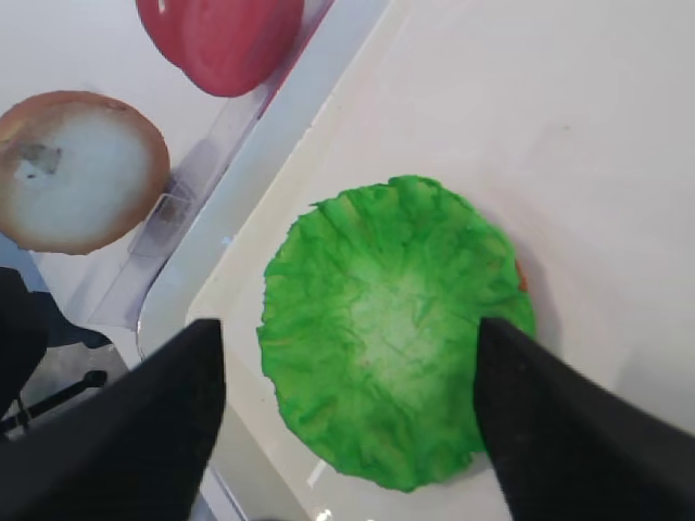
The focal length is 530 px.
> What advance is still needed to bring the fingertips level with the green ruffled lettuce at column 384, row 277? Report lengths in centimetres.
9.6
> Should the end effector go left or right so it's aligned with the green ruffled lettuce?
right
